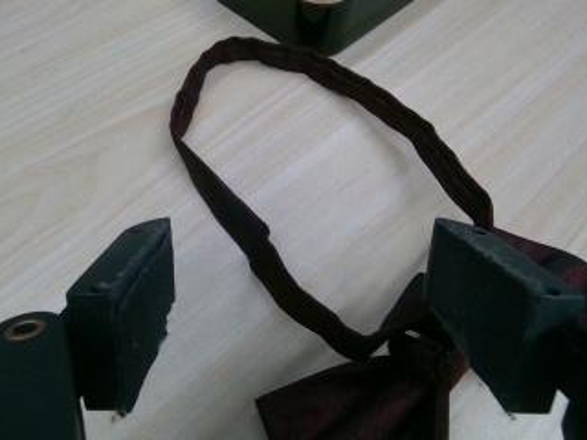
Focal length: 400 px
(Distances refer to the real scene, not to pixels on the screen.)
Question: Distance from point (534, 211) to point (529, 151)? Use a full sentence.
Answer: Going straight from point (529, 151) to point (534, 211) covers 33mm.

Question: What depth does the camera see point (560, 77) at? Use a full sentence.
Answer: In this image, the depth of point (560, 77) is roughly 212mm.

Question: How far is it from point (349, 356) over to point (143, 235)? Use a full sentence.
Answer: From point (349, 356) to point (143, 235) it is 85mm.

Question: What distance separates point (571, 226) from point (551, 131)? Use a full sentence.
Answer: The segment joining point (571, 226) and point (551, 131) has a length of 52mm.

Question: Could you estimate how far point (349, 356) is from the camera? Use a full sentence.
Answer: From where the picture was taken, point (349, 356) is about 138mm away.

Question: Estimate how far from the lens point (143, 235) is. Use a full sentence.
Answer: Judging by eye, point (143, 235) is 87mm from the camera.

